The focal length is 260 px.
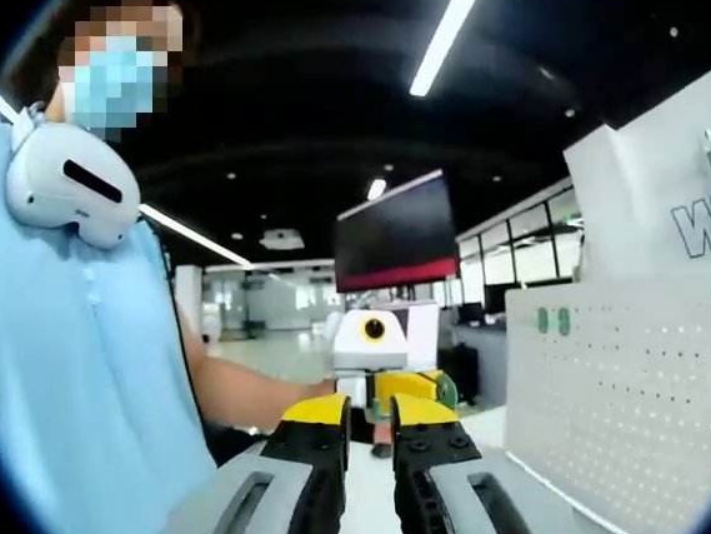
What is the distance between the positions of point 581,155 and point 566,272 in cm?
174.9

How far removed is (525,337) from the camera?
39.7 cm

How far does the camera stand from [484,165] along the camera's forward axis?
110.43 inches

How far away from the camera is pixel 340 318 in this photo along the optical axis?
11.08 inches

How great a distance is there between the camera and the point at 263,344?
542.0cm

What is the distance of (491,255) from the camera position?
186.05 inches

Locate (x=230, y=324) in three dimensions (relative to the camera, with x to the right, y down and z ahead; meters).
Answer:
(-2.959, 1.336, 5.660)

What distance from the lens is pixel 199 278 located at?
5916 millimetres

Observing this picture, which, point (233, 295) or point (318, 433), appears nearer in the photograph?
point (318, 433)

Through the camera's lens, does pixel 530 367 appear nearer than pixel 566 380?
No

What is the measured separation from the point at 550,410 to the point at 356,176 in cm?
312.1

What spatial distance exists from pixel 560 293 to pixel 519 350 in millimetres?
156

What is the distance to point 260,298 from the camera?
5.548m

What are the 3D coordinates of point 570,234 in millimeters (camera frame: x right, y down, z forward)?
(2980, -475, 2778)

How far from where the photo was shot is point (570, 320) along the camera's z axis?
11.35 inches

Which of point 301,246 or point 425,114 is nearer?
point 425,114

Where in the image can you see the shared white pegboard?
(627, 400)

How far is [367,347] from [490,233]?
524.3 cm
